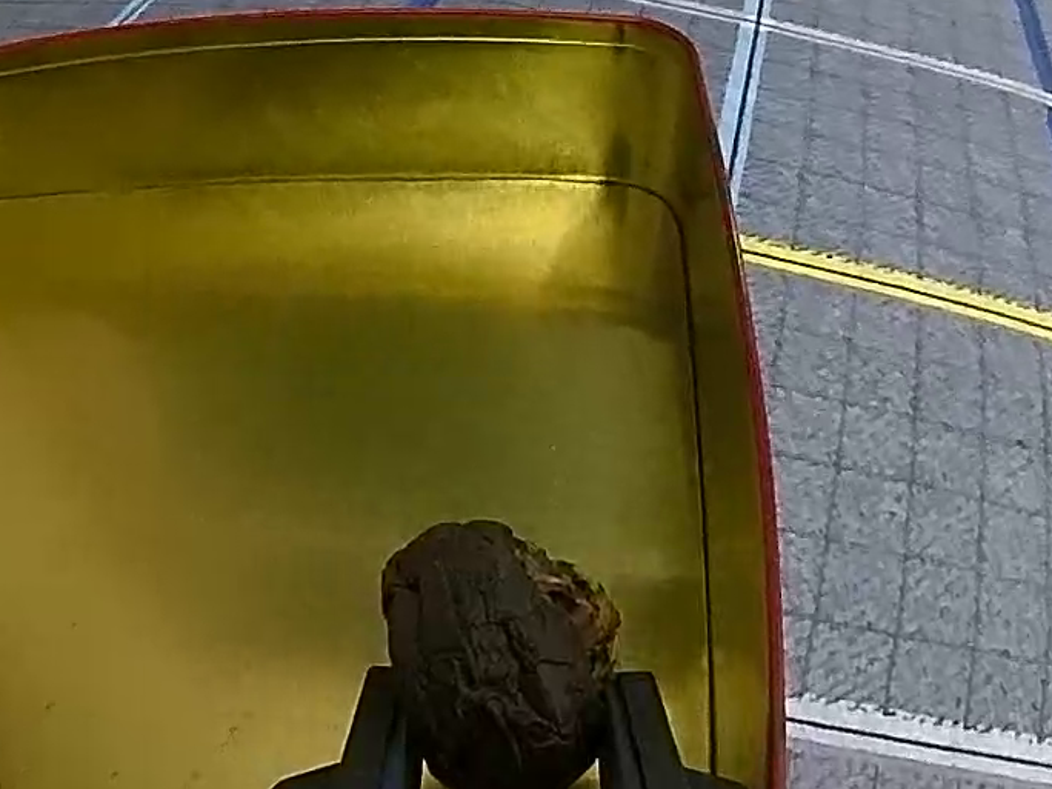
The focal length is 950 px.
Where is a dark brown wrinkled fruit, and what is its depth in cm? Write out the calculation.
Pixel: (499, 635)
Edge pixels: (391, 664), (611, 664)
Apparent size = 611 − 391 = 220 px
True size ≈ 2.6 cm
Depth = focal length × true size ÷ apparent size = 950 × 2.6 ÷ 220 = 11.2 cm
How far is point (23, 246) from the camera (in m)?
0.217
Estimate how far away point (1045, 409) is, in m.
0.192
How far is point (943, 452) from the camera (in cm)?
18.6
